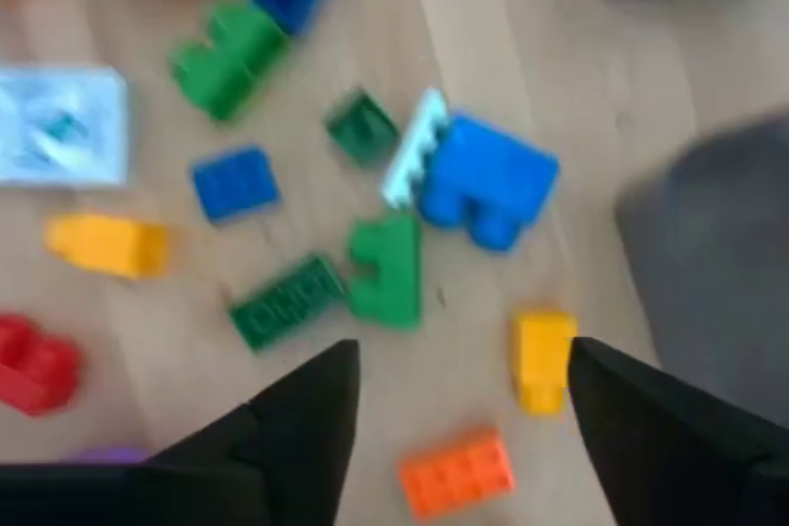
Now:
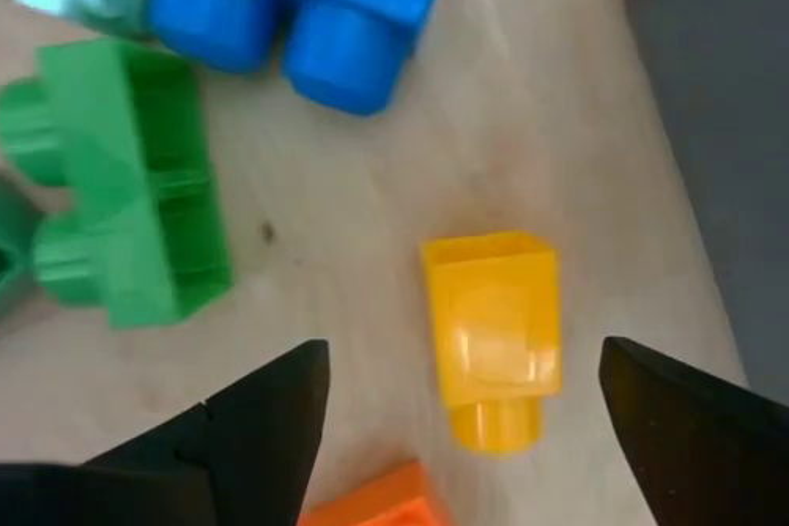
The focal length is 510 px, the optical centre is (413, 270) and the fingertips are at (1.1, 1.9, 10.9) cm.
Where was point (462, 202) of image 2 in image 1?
[533, 296]
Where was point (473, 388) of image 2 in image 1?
[533, 379]
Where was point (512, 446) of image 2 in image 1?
[548, 410]
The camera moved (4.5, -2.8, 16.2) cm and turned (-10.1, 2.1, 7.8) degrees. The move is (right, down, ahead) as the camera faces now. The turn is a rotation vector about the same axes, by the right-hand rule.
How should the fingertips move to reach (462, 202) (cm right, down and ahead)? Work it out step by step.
In image 1: (533, 296)
Lens distortion: small
Corrected for the turn = (533, 296) rotated by (10.1, -2.1, -7.8) degrees = (511, 191)
Shift in x = 511 - 462 = 49 px
Pixels from centre = 511 - 413 = 98 px
Depth = (focal length × move right - pixels from centre × move ahead) / shift = (510 × 4.5 - 98 × 16.2) / 49 = (2295 - 1587.6) / 49 = 707.4 / 49 = 14.4 cm
Right of the camera = (x - centre x) × depth / focal length = (462 - 413) × 14.4 / 510 = 1.4 cm
Down from the camera = (y - centre y) × depth / focal length = (202 - 270) × 14.4 / 510 = -1.9 cm
From the fingertips = (right, down, depth) - fingertips = (1.4, -1.9, 14.4) - (1.1, 1.9, 10.9) = (0.3, -3.8, 3.5) cm
Between the fingers? no
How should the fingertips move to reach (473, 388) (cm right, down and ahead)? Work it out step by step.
In image 1: (533, 379)
Lens distortion: small
Corrected for the turn = (533, 379) rotated by (10.1, -2.1, -7.8) degrees = (519, 272)
Shift in y = 272 - 388 = -116 px
Pixels from centre = 272 - 270 = 2 px
Depth = (focal length × move down - pixels from centre × move ahead) / shift = (510 × (-2.8) - 2 × 16.2) / (-116) = (-1428 - 32.4) / (-116) = -1460.4 / (-116) = 12.6 cm
Right of the camera = (x - centre x) × depth / focal length = (473 - 413) × 12.6 / 510 = 1.5 cm
Down from the camera = (y - centre y) × depth / focal length = (388 - 270) × 12.6 / 510 = 2.9 cm
From the fingertips = (right, down, depth) - fingertips = (1.5, 2.9, 12.6) - (1.1, 1.9, 10.9) = (0.4, 1.0, 1.7) cm
Between the fingers? maybe
